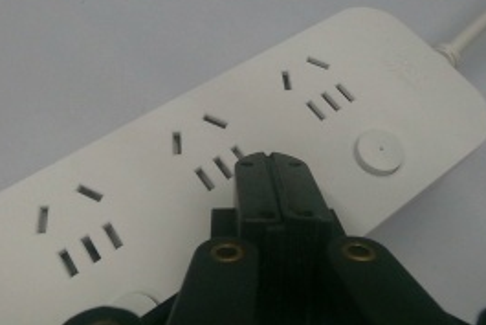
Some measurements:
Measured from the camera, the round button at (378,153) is 11.7cm away.
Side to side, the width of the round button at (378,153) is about 1.4cm.
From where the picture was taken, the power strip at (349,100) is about 12.8cm away.
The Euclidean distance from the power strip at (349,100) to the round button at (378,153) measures 2.1cm.
